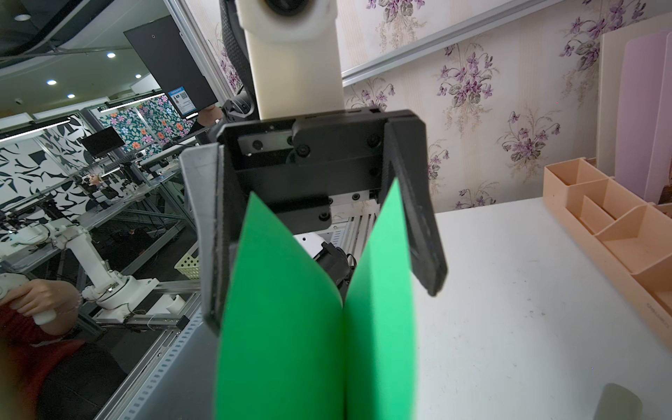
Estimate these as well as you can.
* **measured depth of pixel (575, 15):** 44 cm.
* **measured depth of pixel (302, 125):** 12 cm.
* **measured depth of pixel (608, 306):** 36 cm.
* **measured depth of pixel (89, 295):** 75 cm.
